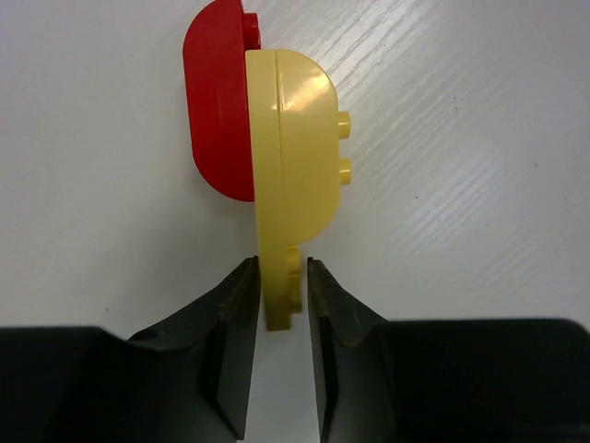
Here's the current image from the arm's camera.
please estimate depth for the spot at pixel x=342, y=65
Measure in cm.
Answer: 14.1 centimeters
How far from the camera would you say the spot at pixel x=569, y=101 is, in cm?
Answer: 14.8 centimeters
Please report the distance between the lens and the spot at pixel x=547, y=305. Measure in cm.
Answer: 16.7 centimeters
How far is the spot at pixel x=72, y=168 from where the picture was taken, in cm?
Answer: 14.3 centimeters
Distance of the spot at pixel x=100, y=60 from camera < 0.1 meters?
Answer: no
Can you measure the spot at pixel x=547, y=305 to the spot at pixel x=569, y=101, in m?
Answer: 0.090 meters
